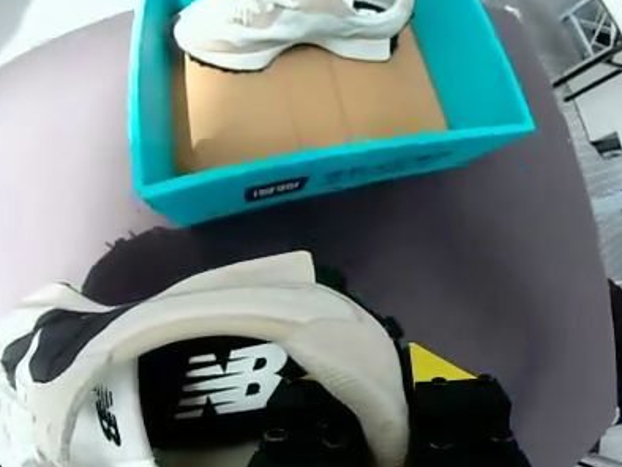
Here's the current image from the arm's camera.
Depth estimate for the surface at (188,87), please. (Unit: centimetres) Looks like 35.2 cm.
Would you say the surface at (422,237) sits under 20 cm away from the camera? No
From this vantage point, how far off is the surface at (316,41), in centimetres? Roughly 37.1 cm.
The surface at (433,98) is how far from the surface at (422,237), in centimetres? About 19.8 cm, straight-line.
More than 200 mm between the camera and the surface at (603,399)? Yes
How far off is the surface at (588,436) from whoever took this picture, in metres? The camera is 0.406 m from the surface at (588,436).
